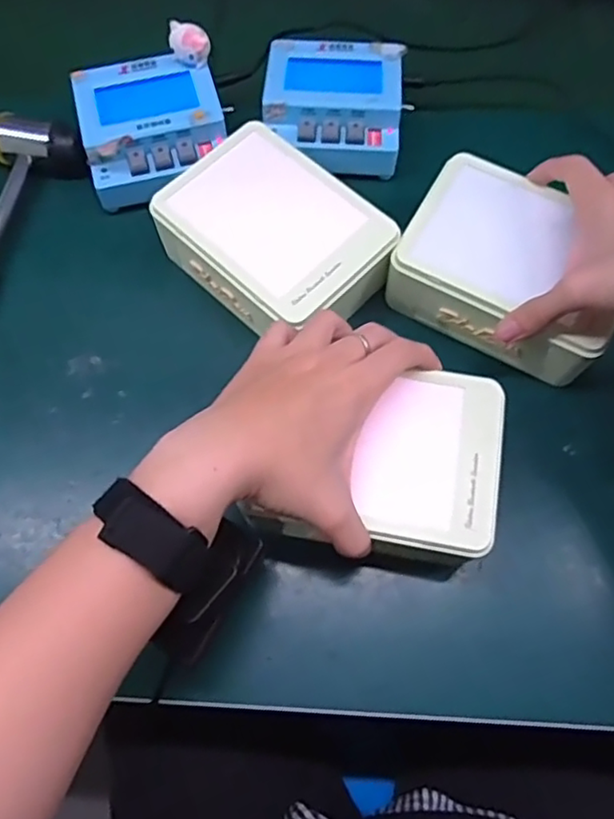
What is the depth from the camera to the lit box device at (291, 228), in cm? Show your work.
Edge pixels: (194, 164), (359, 308)
Physical size across the view ≈ 14.8 cm
Size in pixels = √((359 − 194)² + (308 − 164)²) = 219 px
Focal length ≈ 640 px
Distance = focal length × physical size ÷ size in pixels = 640 × 14.8 ÷ 219 = 43.3 cm
